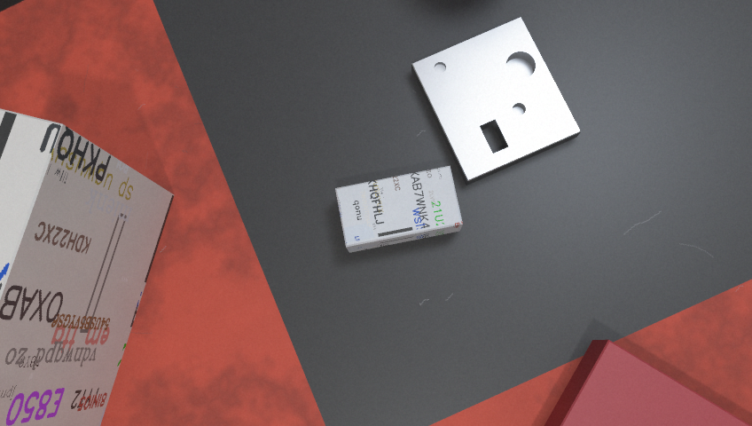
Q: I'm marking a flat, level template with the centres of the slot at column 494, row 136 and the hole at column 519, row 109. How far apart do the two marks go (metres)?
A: Around 0.022 m
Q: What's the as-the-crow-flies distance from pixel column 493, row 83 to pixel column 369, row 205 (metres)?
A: Around 0.102 m
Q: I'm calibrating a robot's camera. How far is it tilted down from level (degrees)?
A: Around 79 degrees
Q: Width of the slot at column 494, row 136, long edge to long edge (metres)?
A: Around 0.010 m
